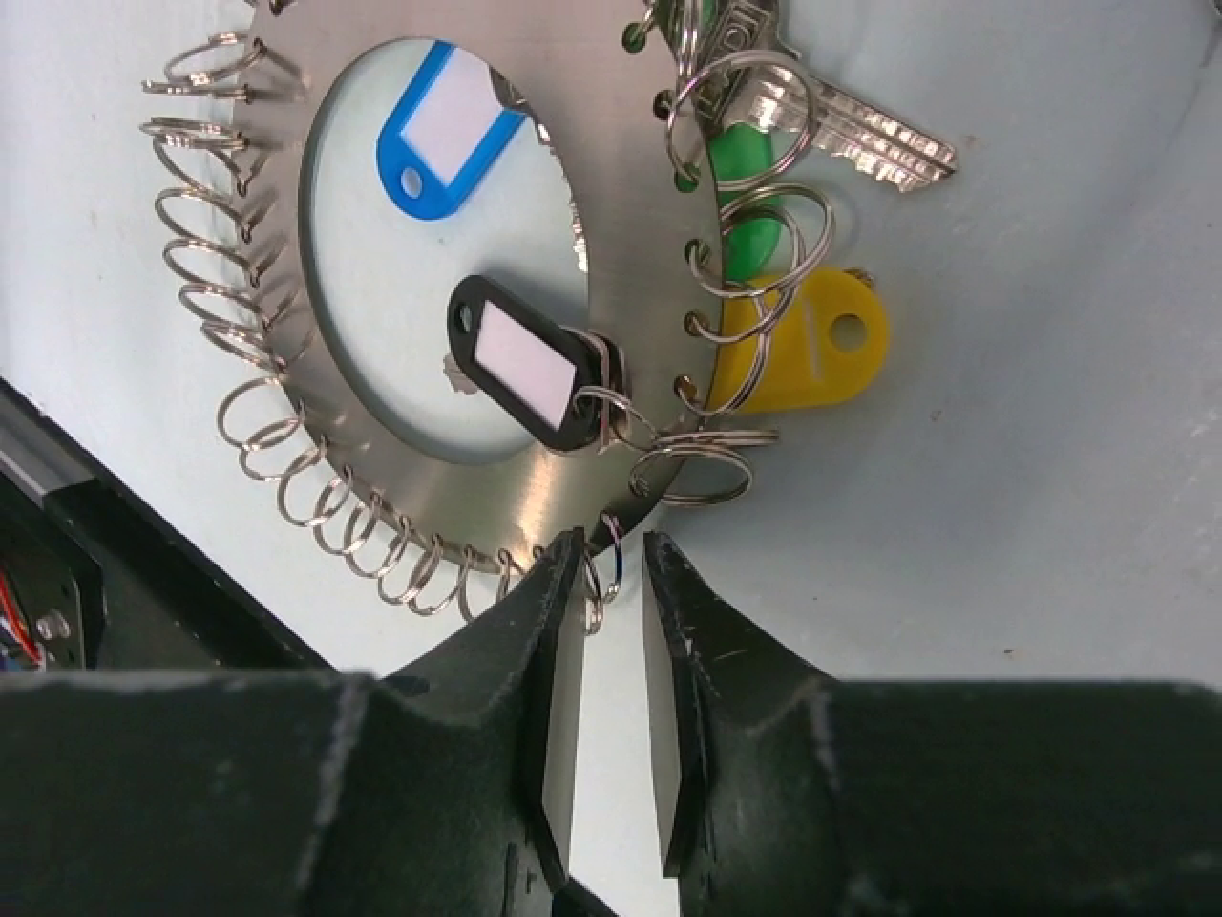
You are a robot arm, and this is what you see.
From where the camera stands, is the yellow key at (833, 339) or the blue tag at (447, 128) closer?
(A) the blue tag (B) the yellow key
B
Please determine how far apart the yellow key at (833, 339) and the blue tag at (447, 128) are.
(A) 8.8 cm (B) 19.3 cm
A
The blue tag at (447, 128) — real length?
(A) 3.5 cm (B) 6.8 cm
A
